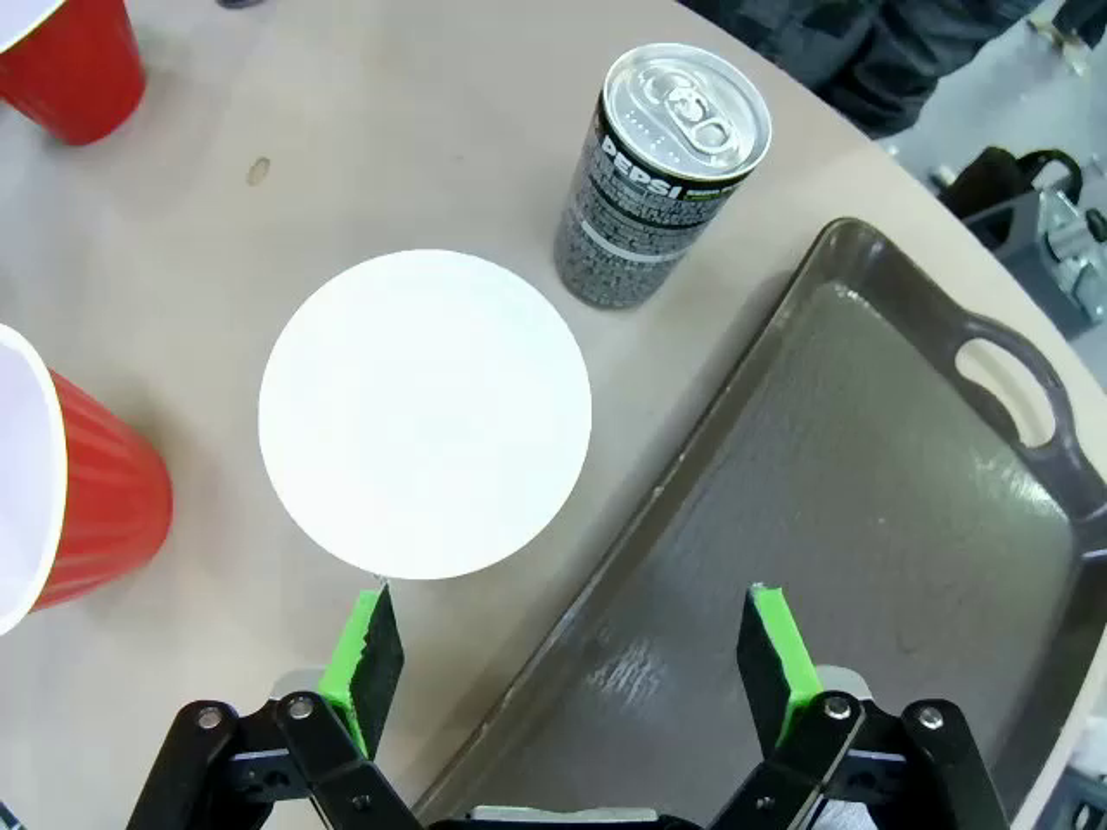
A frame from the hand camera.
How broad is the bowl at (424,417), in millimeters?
113 millimeters

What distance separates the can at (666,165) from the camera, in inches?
6.4 inches

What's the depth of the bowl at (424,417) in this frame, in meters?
0.213 meters

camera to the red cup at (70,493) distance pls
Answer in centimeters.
13.7 centimeters

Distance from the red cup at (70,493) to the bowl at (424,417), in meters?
0.120 meters

